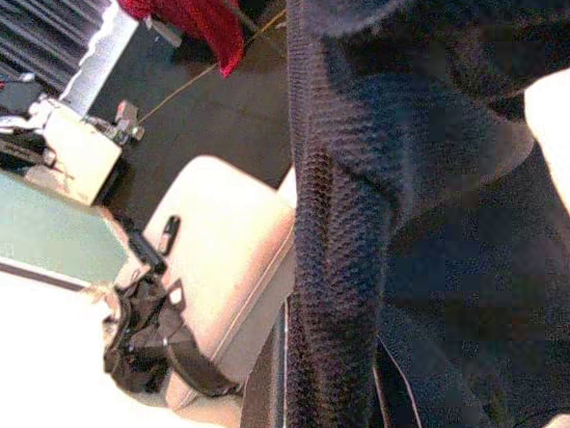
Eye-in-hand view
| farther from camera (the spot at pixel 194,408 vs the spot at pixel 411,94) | The spot at pixel 194,408. |
